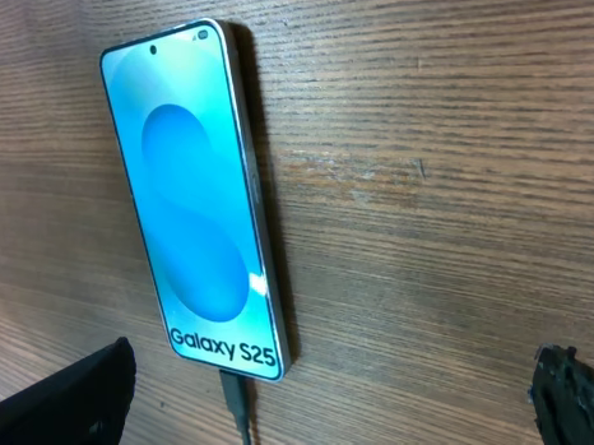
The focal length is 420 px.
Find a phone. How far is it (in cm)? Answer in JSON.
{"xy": [198, 195], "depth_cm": 16.4}
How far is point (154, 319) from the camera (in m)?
0.217
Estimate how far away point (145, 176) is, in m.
0.174
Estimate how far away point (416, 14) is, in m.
0.121
